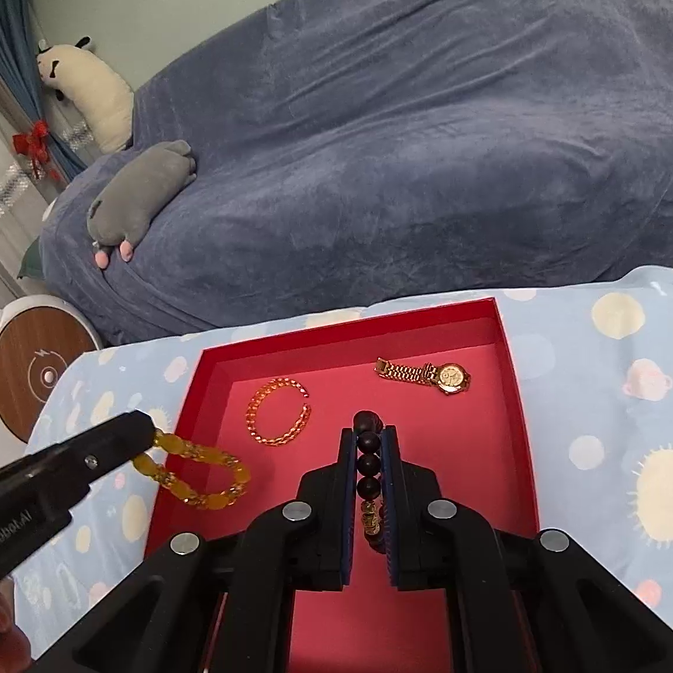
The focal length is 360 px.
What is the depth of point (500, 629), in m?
0.04
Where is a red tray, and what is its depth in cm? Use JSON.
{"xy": [369, 648], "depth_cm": 15.7}
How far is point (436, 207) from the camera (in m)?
0.62
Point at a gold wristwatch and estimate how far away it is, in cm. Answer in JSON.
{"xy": [450, 378], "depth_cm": 24.6}
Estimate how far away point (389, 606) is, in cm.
17.0
